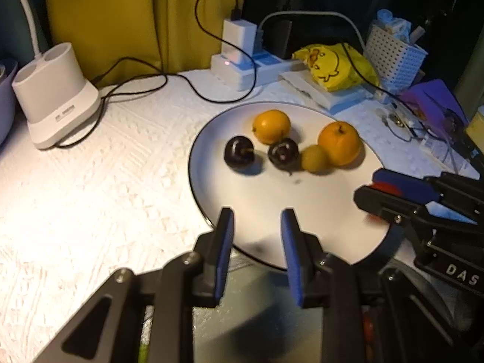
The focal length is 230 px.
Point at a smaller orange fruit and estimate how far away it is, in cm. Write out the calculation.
Position in the image: (271, 126)
Edges: (254, 134), (289, 118)
Span in the image = sqrt((289 - 254)^2 + (134 - 118)^2) = 38 px
Real span ≈ 3.6 cm
Depth = focal length * real span / span in the image = 230 * 3.6 / 38 = 21.8 cm
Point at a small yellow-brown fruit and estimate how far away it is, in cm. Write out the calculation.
Position in the image: (315, 158)
Edges: (315, 144), (315, 173)
Span in the image = 173 - 144 = 29 px
Real span ≈ 2.6 cm
Depth = focal length * real span / span in the image = 230 * 2.6 / 29 = 20.6 cm
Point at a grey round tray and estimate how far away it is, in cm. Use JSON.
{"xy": [257, 309], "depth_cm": 12.5}
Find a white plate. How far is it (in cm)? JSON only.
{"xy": [331, 242], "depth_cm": 16.0}
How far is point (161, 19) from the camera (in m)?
0.237
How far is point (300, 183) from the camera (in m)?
0.197
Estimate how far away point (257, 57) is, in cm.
31.7
